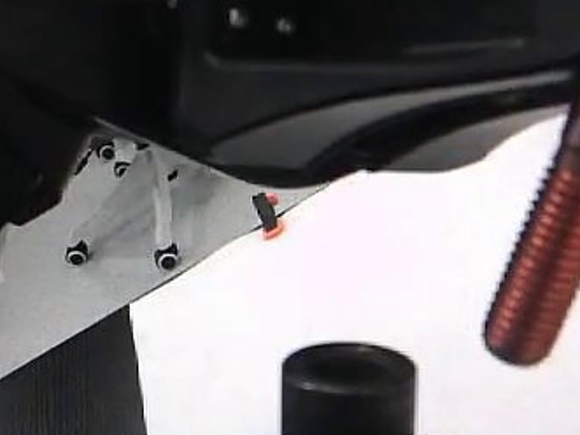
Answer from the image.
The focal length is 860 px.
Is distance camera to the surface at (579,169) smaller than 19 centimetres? yes
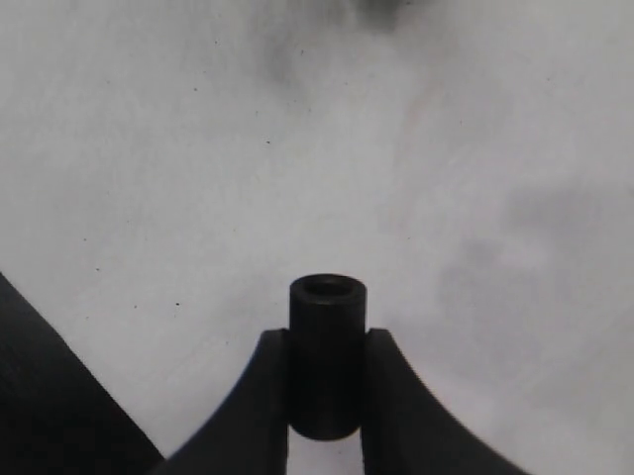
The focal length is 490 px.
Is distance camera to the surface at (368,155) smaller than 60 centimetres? yes
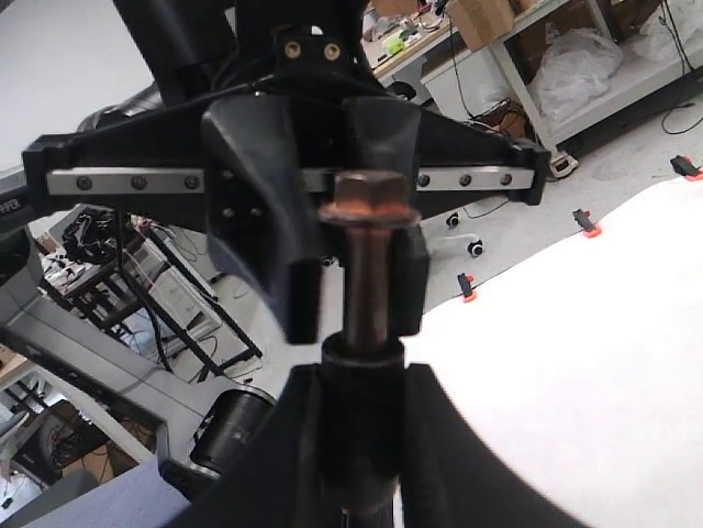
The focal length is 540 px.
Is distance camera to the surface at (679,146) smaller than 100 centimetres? no
